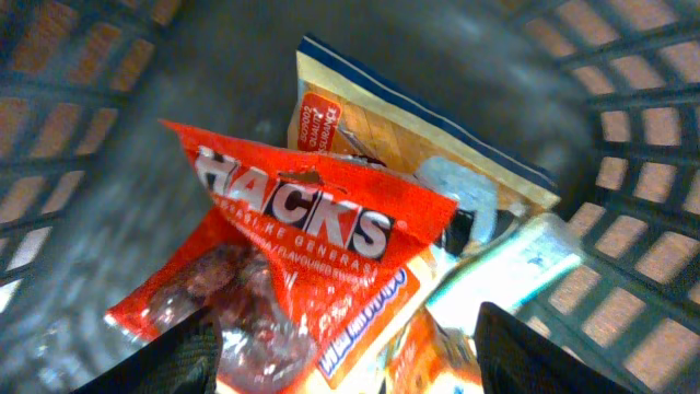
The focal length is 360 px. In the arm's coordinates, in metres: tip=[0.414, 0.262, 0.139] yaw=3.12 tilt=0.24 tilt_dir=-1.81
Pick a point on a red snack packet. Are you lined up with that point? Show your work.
Red snack packet: at (339, 220)
Going straight down, the gripper lands at: (341, 252)
Gap right in the image ≈ 0.000 m
Gap up in the image ≈ 0.012 m
Image right, in the arm's axes = (cos(yaw), sin(yaw)) = (cos(3.12), sin(3.12)) = (-1.000, 0.022)
Image up, in the arm's axes = (-sin(yaw), cos(yaw)) = (-0.022, -1.000)
Move = gap right · image right + gap up · image up = 0.000 · (-1.000, 0.022) + 0.012 · (-0.022, -1.000) = (0.000, -0.012) m
New position = tip + move = (0.414, 0.262) + (0.000, -0.012) = (0.414, 0.250) m
Length of the move = √(0.000² + (-0.012)²) = 0.012 m
Lined up (within 0.02 m)? 0.012 < 0.02, so yes
